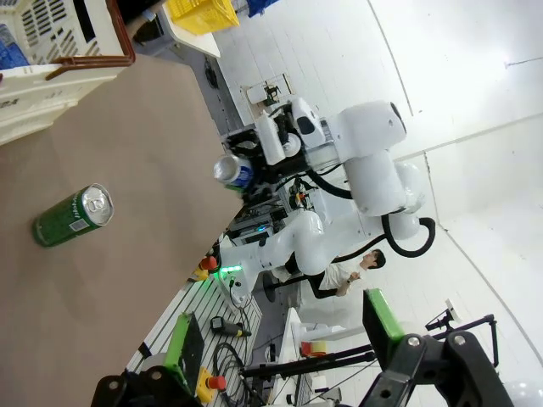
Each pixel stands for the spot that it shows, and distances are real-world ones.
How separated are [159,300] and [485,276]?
3551 millimetres

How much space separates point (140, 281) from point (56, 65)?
419 millimetres

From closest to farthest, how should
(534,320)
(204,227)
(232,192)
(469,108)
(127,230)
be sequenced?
(127,230) < (204,227) < (232,192) < (534,320) < (469,108)

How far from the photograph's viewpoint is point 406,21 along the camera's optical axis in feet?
11.194

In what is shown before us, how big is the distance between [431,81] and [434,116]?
51.6 centimetres

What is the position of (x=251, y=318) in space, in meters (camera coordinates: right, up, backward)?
(-0.110, -0.409, -1.227)

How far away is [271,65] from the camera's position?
4.129 meters

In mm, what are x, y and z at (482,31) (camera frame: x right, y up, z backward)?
(2960, 2729, -3107)

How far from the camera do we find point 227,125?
156.60 inches

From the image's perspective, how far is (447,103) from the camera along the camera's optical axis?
375.7 cm

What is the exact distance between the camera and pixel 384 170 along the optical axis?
473 mm

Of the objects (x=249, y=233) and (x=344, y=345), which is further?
(x=249, y=233)

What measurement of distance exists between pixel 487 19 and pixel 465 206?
9.827 ft

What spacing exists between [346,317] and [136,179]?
3450mm

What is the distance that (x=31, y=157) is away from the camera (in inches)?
13.54

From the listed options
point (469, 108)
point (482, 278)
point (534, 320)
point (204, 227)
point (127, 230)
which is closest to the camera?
point (127, 230)

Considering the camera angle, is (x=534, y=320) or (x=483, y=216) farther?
(x=483, y=216)

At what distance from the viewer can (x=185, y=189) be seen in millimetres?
783

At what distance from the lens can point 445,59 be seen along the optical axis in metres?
3.497

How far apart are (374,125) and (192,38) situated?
3.503 ft

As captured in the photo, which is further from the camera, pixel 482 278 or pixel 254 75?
pixel 254 75

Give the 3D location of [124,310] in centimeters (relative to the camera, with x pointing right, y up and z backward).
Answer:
(-26.5, -15.7, -46.9)

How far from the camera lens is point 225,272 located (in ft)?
3.502
